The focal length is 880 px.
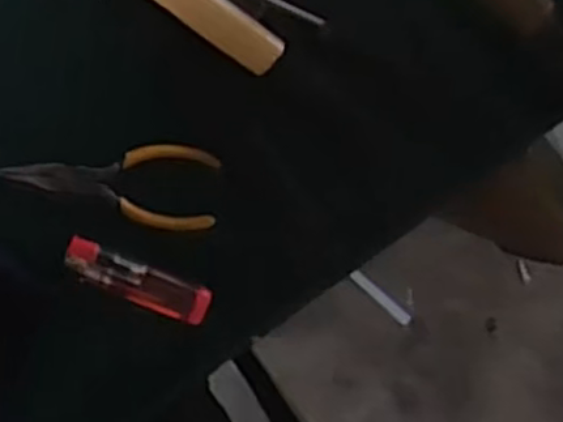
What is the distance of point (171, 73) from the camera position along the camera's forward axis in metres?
0.485

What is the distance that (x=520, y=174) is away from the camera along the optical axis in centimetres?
94.5

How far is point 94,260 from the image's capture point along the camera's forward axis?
484mm

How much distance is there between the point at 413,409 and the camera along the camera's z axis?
1422 mm

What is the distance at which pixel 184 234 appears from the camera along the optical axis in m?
0.500

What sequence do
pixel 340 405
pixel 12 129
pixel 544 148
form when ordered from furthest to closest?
pixel 340 405, pixel 544 148, pixel 12 129

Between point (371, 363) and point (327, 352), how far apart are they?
75mm

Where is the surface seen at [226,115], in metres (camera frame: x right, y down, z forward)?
(-0.030, -0.052, 0.492)

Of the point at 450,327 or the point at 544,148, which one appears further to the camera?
the point at 450,327

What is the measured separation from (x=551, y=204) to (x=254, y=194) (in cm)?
50.0

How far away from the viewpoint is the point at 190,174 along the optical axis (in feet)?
1.625

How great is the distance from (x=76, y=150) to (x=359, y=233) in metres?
0.160

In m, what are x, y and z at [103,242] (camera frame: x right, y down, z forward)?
(-0.098, 0.018, 0.488)

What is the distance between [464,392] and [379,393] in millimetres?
125

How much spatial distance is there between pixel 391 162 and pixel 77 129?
169 millimetres

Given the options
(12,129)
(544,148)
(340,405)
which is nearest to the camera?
(12,129)

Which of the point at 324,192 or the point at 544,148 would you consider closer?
the point at 324,192

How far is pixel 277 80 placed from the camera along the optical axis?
0.488m

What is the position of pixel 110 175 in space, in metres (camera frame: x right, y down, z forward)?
(-0.093, -0.019, 0.481)

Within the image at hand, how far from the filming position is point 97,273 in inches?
19.11

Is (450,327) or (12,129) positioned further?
(450,327)

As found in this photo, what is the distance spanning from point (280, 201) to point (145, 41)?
0.115 meters

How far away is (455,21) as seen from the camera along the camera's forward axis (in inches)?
19.13
